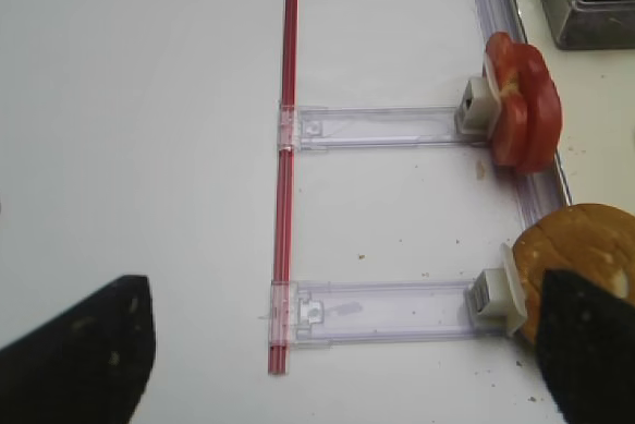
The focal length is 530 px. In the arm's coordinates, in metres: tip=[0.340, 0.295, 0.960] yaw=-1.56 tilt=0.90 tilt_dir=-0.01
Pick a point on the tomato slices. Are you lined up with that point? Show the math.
Tomato slices: at (524, 103)
Going straight down, the gripper lands at: (332, 420)
Error right in the picture: about 0.119 m
Error up in the picture: about 0.175 m
Picture right, in the arm's axes = (cos(yaw), sin(yaw)) = (cos(-1.56), sin(-1.56)) = (0.011, -1.000)
Picture up, in the arm's axes = (-sin(yaw), cos(yaw)) = (1.000, 0.011)
Move = error right * picture right + error up * picture up = 0.119 * (0.011, -1.000) + 0.175 * (1.000, 0.011) = (0.176, -0.117) m
Target = tip + move = (0.340, 0.295) + (0.176, -0.117) = (0.516, 0.178) m
Distance to move = sqrt(0.176^2 + (-0.117)^2) = 0.211 m
Lined up (within 0.02 m)? 0.211 >= 0.02, so no
